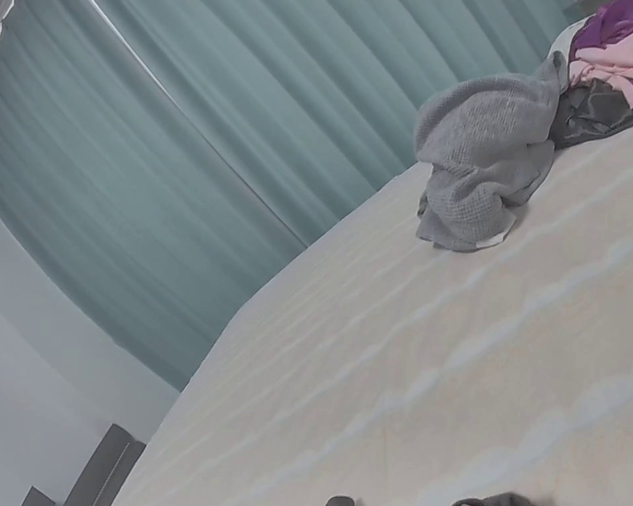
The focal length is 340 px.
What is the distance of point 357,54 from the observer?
1.39 meters

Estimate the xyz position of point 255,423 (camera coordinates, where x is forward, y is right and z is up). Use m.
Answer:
(0.353, -0.074, -0.175)

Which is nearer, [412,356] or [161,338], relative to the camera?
[412,356]

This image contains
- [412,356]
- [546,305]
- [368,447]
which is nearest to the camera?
[546,305]

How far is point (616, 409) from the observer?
0.264 ft

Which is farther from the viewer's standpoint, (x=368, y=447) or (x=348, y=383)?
(x=348, y=383)

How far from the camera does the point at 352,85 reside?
4.747ft

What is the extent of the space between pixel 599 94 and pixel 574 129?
5.0 cm

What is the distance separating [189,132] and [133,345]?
5.093 feet

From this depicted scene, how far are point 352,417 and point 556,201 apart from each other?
0.764ft

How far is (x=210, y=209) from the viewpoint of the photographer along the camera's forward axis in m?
1.86

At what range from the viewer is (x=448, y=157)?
289 mm

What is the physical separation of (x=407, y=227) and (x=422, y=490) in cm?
40.9

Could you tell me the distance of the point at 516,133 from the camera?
11.48 inches

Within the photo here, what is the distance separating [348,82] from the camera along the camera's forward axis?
144.6 cm

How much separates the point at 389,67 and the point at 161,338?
82.45 inches

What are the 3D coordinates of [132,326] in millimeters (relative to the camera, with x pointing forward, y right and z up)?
(2371, -1292, -434)

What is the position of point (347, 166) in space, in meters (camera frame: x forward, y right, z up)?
(1.590, 0.124, 0.387)

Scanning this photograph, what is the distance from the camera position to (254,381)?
1.576ft

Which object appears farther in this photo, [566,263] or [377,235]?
[377,235]

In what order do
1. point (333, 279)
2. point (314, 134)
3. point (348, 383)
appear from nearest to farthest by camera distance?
point (348, 383), point (333, 279), point (314, 134)

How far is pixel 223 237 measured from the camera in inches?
75.06

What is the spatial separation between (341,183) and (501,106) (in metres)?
1.33
